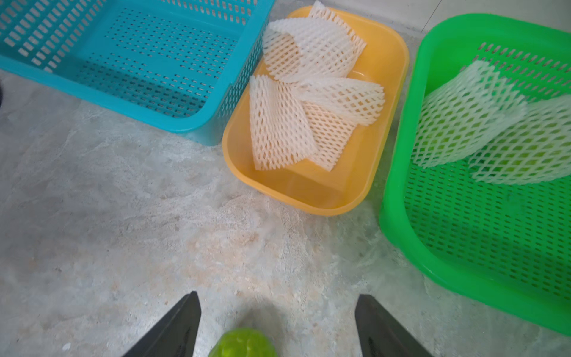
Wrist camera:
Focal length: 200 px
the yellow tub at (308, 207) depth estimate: 7.8 inches
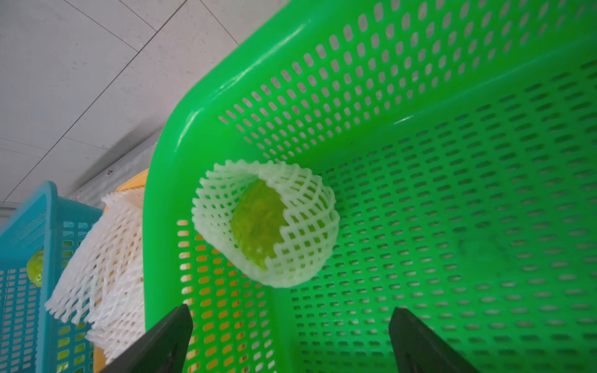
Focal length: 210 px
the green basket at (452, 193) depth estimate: 5.5 inches
